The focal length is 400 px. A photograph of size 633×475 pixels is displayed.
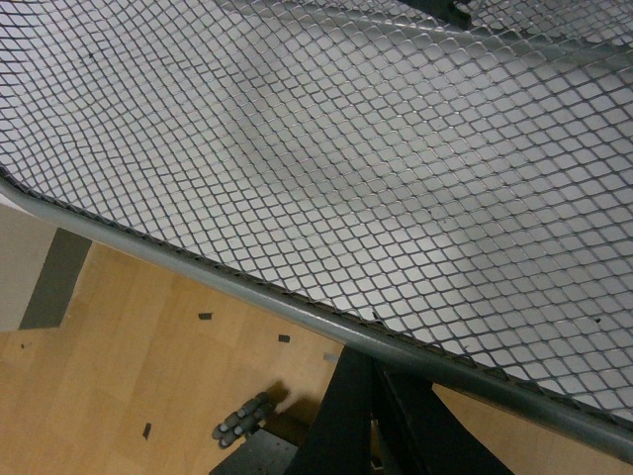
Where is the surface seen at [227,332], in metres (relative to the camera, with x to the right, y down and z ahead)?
(-0.214, 0.219, 0.949)

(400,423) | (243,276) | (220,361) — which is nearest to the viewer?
(400,423)

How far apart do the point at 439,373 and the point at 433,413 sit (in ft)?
0.038

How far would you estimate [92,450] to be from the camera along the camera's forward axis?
1.019 metres

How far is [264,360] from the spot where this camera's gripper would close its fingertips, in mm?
863

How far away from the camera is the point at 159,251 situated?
94mm

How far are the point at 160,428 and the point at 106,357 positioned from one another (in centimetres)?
24.3

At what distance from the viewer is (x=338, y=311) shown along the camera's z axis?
0.287 feet

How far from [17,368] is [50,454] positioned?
0.262 metres

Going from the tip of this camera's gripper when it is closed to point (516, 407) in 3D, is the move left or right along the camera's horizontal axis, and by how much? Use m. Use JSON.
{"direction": "right", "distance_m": 0.030}

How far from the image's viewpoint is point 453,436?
63 millimetres

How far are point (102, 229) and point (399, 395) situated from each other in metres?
0.081

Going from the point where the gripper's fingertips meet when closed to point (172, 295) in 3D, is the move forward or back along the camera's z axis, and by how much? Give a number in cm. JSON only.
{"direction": "forward", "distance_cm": 90.5}

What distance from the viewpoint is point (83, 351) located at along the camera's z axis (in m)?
1.062

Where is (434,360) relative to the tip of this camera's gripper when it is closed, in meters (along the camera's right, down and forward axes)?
(0.016, 0.001, -0.022)

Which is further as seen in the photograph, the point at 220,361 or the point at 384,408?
the point at 220,361

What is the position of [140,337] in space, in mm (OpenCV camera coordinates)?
(-456, 248, 1016)

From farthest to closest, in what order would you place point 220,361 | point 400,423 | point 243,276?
point 220,361 > point 243,276 > point 400,423

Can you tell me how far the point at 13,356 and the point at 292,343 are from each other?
858mm

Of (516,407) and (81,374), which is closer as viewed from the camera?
(516,407)

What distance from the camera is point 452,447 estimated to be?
0.061m

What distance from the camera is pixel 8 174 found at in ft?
0.395

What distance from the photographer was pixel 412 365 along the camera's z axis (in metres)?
0.079

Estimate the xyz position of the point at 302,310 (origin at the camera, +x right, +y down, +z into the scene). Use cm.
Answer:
(-0.3, 1.5, 8.6)

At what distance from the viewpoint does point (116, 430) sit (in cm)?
100.5
